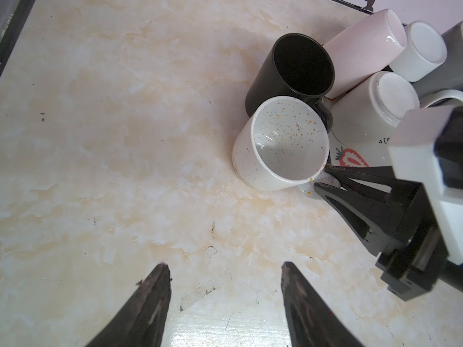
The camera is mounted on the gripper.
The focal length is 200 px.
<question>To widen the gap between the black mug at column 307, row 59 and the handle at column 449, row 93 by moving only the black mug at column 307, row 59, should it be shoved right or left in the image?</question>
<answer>left</answer>
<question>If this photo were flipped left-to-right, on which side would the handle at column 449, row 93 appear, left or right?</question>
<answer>left</answer>
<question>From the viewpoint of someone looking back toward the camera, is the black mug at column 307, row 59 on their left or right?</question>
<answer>left</answer>
